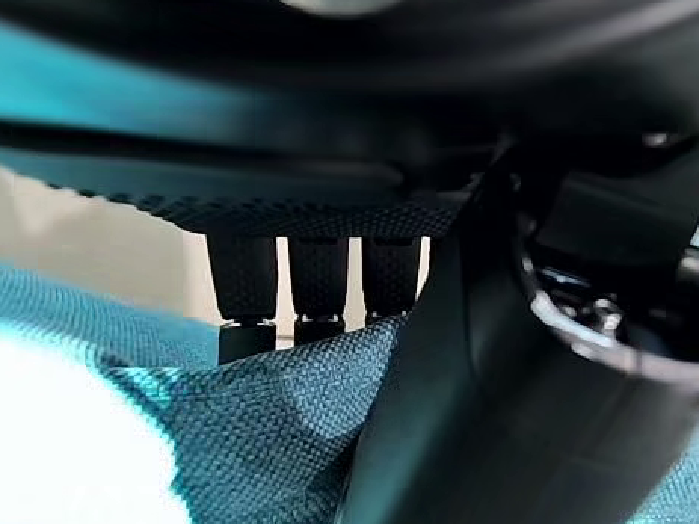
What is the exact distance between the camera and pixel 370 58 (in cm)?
5.6

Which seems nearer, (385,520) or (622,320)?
(622,320)

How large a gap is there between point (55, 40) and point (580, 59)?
60 mm

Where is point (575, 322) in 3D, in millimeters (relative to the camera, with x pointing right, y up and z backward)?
(30, -8, -59)

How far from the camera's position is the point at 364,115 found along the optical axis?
6.3 cm

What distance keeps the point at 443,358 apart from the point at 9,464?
0.383 feet

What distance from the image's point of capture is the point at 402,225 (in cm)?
9.2

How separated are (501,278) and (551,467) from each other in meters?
0.027

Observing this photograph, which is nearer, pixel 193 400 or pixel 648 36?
pixel 648 36

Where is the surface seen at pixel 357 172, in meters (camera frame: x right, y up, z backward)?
(0.001, 0.014, -0.074)

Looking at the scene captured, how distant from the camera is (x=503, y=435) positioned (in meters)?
0.066

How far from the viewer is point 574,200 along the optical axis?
2.39 inches

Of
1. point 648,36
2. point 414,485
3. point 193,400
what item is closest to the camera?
point 648,36

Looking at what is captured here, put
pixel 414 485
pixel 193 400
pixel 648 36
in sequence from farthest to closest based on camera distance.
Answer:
pixel 193 400
pixel 414 485
pixel 648 36

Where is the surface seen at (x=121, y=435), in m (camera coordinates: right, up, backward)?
(-0.057, -0.043, -0.115)

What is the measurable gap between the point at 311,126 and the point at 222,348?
0.085 meters

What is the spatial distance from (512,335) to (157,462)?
0.094 m

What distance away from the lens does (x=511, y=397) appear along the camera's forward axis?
0.064 metres

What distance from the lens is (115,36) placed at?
0.055 m

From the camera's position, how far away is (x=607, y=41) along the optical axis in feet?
0.169

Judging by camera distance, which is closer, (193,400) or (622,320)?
(622,320)

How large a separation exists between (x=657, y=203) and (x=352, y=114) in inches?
1.71

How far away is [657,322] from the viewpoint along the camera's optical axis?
0.202 ft
